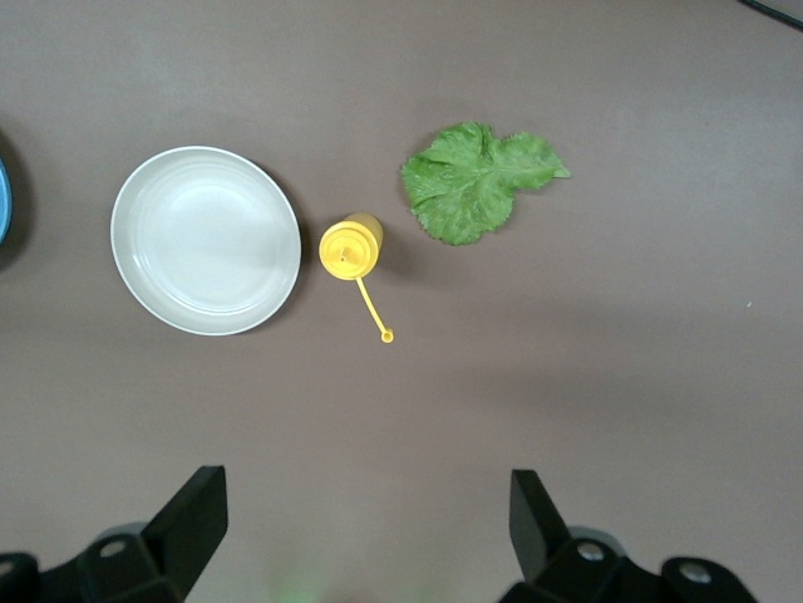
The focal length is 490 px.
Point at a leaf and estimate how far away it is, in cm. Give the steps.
Position in the image: (464, 181)
Endpoints: (418, 217), (531, 135)
Span in pixels = sqrt((531 - 418)^2 + (217 - 135)^2) = 140 px
Real span: about 14.2 cm
Distance = focal length * real span / span in pixels = 490 * 14.2 / 140 = 49.7 cm
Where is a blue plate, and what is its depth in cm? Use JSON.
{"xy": [4, 176], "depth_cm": 48.8}
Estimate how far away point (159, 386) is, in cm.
56.9
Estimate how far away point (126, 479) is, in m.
0.60
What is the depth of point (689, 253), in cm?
53.1
